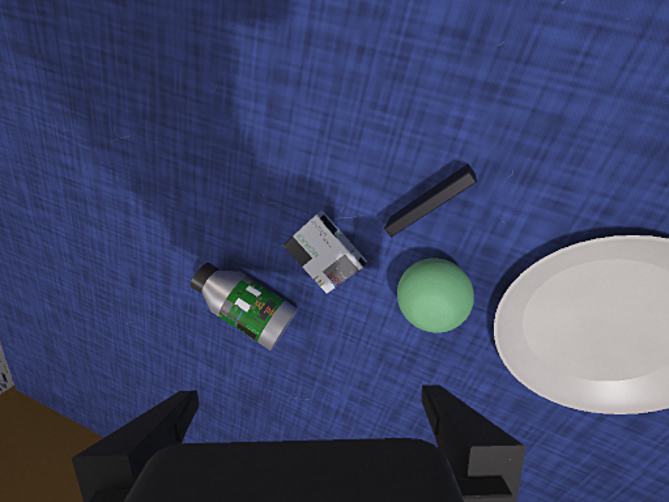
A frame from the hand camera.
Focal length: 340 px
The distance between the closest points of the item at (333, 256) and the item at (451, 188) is 0.043 meters.
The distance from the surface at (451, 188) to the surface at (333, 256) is 0.115 meters.
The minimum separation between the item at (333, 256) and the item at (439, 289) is 0.034 meters.
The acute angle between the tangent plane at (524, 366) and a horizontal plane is 31°.
